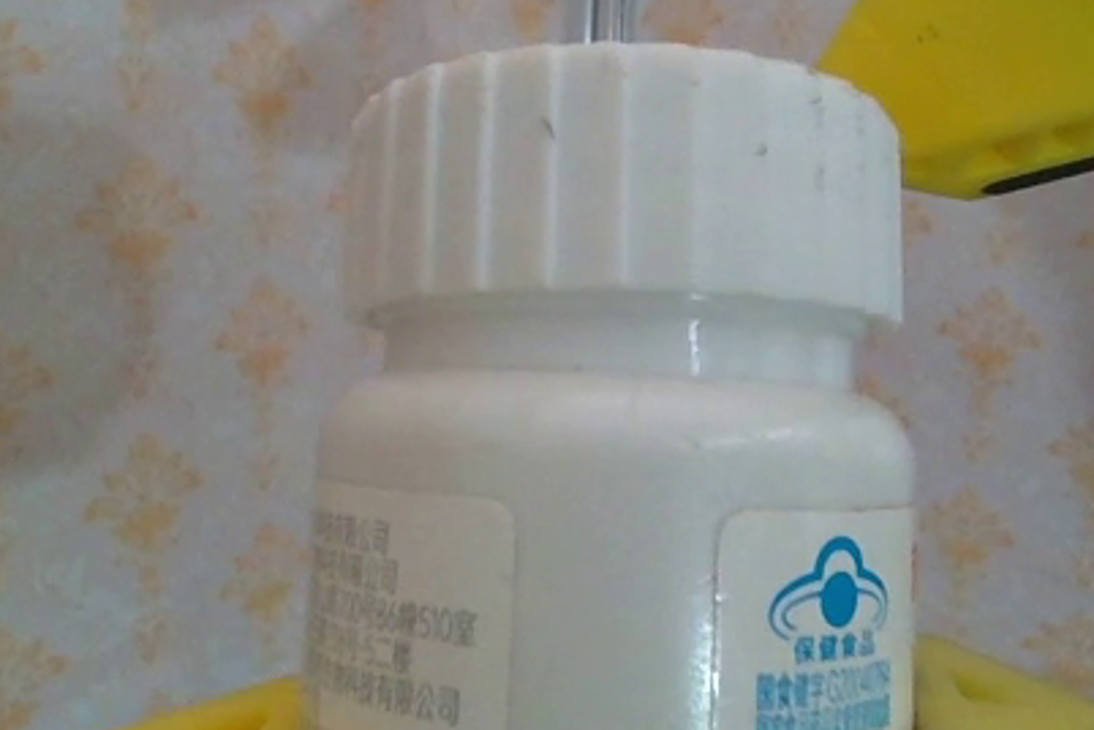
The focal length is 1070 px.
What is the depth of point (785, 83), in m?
0.065
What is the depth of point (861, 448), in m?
0.066
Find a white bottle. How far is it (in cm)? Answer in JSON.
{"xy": [605, 728], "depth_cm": 5.8}
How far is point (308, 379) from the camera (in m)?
0.555
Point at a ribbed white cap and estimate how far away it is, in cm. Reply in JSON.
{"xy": [676, 170], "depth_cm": 6.2}
